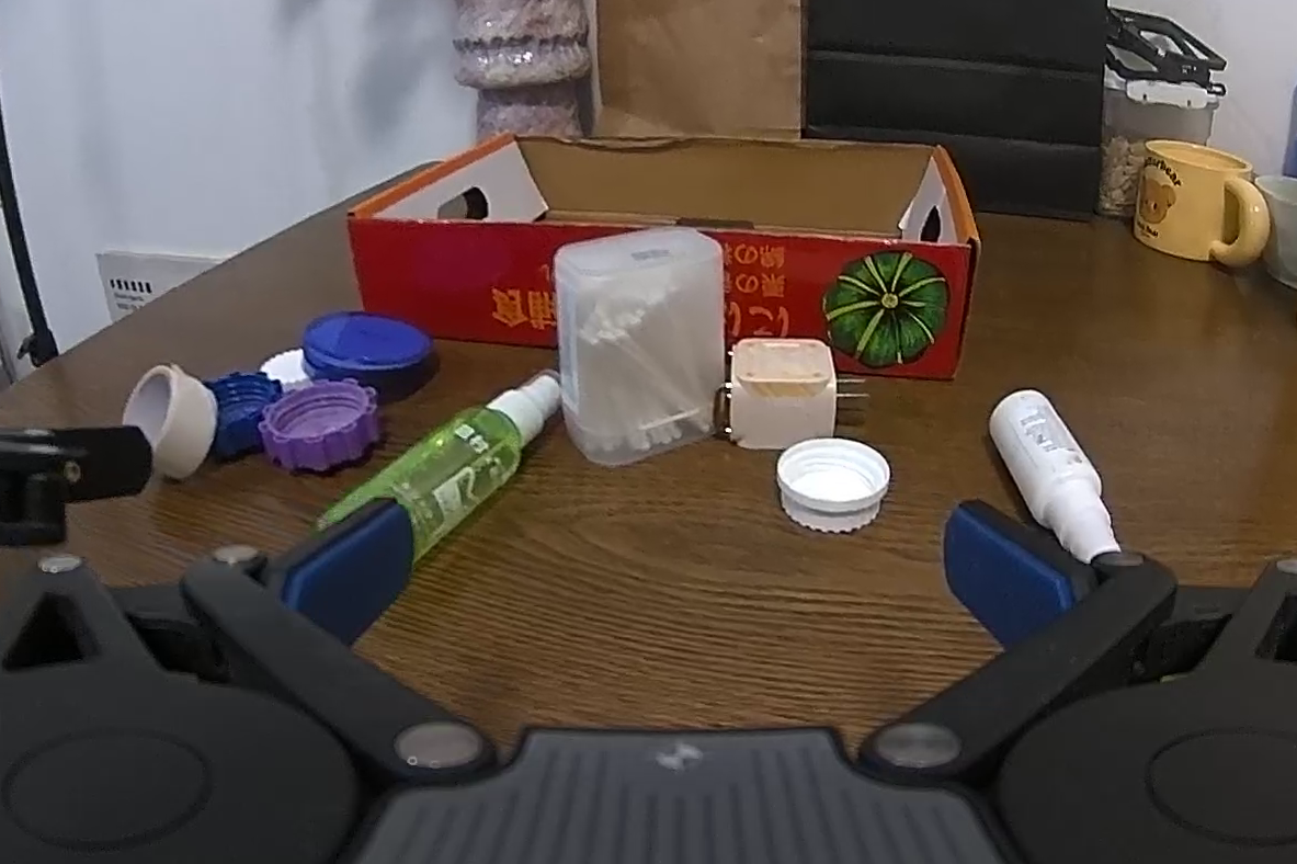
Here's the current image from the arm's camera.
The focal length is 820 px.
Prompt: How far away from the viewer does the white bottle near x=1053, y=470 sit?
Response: 26.6 cm from the camera.

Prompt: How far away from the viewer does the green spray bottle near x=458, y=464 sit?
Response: 27.8 cm from the camera.

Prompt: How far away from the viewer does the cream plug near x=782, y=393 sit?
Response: 32.1 cm from the camera.

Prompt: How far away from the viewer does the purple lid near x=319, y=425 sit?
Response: 31.9 cm from the camera.

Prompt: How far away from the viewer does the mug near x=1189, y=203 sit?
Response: 53.0 cm from the camera.

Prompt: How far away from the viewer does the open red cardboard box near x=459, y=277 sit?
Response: 41.5 cm from the camera.

